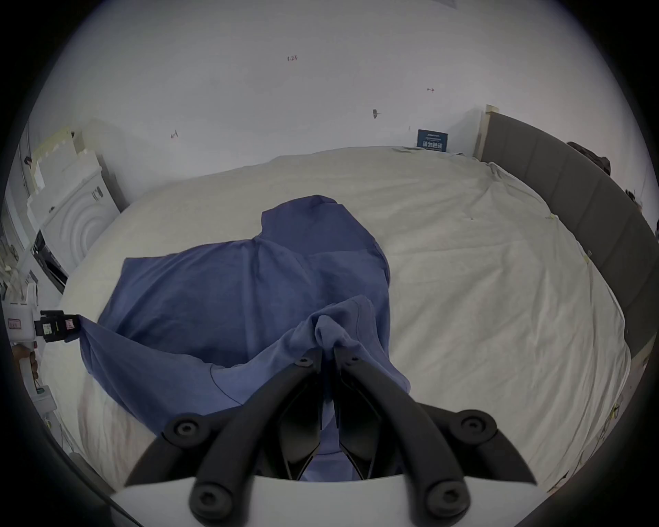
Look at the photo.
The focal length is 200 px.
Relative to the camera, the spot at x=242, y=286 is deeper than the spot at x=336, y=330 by 16.6 cm.
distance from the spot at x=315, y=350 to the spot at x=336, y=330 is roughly 1.8 cm
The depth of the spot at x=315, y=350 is 10.3 cm.
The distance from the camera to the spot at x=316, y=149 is 80.4 cm.
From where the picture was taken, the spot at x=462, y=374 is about 18.3 cm away.
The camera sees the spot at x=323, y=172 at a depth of 57.6 cm.
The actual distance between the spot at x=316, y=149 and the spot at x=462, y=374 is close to 94.2 cm.
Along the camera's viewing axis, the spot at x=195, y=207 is 50.6 cm out.
